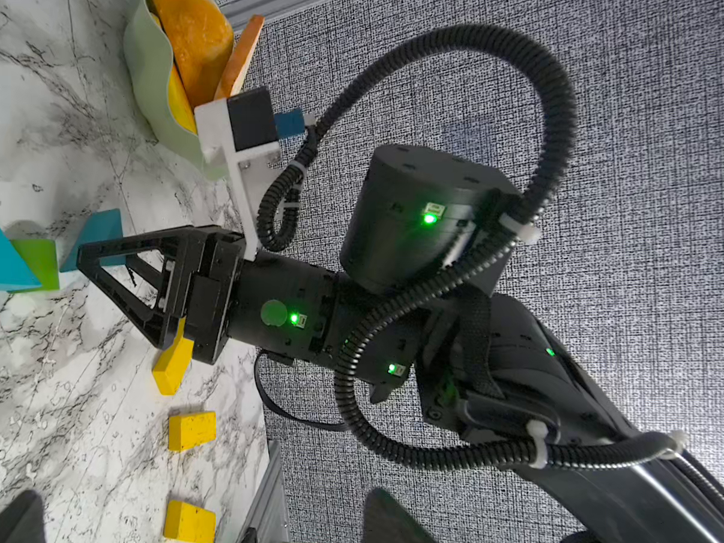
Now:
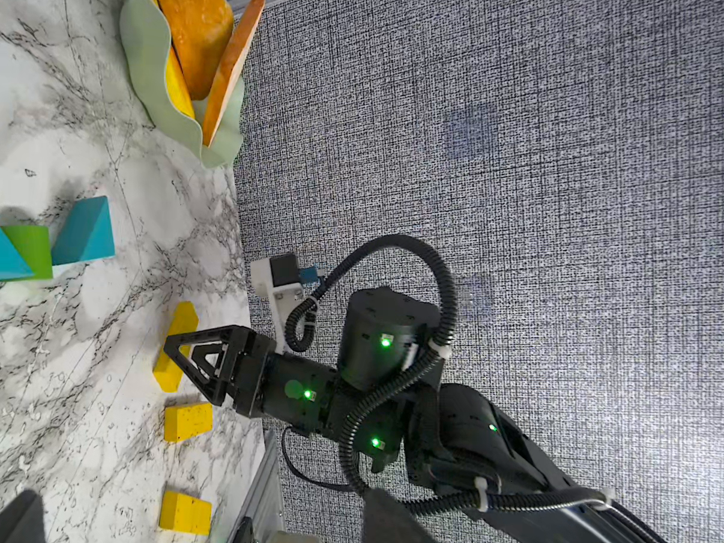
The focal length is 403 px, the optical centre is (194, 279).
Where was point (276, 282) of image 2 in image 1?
moved
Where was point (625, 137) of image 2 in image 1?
[623, 146]
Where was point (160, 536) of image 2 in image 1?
out of view
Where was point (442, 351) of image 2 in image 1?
moved
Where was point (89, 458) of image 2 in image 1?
[94, 466]
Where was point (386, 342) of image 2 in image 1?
moved
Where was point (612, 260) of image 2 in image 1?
[613, 268]
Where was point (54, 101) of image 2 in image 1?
[61, 118]
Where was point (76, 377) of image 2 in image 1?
[81, 386]
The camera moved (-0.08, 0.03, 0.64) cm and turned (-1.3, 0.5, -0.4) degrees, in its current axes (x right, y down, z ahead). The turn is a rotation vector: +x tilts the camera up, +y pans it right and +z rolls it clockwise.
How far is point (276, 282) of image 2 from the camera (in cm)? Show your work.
In image 1: it moved, so can't triangulate
Depth ≈ 36.2 cm
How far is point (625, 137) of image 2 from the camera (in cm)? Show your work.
In image 1: (623, 146)
Lens distortion: small, but non-square pixels can throw off triangulation
Depth ≈ 50.8 cm
